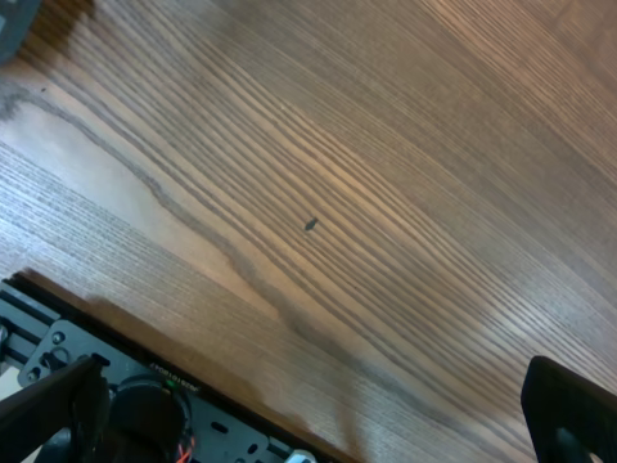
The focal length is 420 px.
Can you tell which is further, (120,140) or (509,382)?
(509,382)

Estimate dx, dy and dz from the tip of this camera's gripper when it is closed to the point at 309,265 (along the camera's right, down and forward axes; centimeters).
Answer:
(0.0, -0.6, 25.5)

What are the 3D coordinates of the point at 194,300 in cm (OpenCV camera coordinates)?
(-9.5, 5.8, 35.1)

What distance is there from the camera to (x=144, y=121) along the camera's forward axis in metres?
0.318

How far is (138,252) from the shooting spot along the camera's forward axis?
1.113 ft

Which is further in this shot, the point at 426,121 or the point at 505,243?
the point at 505,243

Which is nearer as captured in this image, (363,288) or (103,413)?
(103,413)

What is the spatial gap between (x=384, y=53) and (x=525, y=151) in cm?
14.2

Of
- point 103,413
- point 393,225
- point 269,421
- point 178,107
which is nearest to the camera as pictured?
point 103,413

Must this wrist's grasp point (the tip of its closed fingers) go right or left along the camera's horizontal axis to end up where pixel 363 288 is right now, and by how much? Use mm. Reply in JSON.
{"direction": "right", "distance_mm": 46}

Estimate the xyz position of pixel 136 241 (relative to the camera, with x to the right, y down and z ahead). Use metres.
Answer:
(-0.138, 0.008, 0.337)

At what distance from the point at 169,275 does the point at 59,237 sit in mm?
90

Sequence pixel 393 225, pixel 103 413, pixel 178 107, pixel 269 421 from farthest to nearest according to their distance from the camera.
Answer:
pixel 269 421
pixel 393 225
pixel 178 107
pixel 103 413

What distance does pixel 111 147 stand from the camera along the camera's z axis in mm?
321

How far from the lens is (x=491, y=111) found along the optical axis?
1.095 ft

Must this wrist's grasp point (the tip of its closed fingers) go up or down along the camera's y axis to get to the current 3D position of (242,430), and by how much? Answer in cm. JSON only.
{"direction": "down", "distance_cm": 13.2}

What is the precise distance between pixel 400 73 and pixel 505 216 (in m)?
0.150

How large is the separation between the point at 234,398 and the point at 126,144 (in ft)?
0.762

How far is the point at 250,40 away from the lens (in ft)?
1.021

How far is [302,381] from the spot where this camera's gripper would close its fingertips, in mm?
295

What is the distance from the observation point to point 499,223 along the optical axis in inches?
13.92

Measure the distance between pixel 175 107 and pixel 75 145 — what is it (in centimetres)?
8.2

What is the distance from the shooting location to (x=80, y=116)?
315 mm

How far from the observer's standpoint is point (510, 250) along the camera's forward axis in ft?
1.179

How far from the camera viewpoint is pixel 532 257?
1.189ft

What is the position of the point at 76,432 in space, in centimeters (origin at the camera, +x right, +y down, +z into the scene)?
(-4.7, 4.1, 8.5)
